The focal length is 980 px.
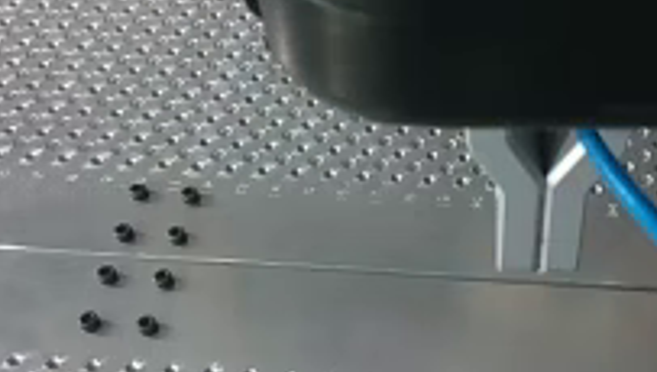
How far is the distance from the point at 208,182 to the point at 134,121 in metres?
0.074

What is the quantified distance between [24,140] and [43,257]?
0.315 ft

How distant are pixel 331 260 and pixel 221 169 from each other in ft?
0.320

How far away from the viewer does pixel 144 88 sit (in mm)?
658

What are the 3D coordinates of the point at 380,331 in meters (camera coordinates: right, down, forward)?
(0.027, 0.077, 0.518)

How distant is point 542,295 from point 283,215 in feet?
0.516

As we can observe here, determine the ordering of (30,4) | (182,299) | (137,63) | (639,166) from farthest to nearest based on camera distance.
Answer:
(30,4), (137,63), (639,166), (182,299)

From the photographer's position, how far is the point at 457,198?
22.61 inches

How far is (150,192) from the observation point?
596mm

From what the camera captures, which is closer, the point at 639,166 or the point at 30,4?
the point at 639,166

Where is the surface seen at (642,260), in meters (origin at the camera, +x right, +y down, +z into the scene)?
(0.175, 0.042, 0.532)

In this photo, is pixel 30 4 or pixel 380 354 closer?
pixel 380 354

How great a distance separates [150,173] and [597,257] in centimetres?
26.9

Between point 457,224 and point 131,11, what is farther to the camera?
point 131,11

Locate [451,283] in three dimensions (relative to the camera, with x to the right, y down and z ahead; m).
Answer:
(0.067, 0.053, 0.535)

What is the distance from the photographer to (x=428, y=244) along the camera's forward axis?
55.3 cm

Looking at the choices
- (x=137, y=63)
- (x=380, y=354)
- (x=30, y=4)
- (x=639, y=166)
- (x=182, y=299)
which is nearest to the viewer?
(x=380, y=354)

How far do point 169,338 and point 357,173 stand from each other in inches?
5.81

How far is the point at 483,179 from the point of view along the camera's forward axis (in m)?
0.582

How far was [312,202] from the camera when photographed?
581mm

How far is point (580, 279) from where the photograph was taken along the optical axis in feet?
1.732

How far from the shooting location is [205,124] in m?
0.632

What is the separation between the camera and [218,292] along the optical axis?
545mm
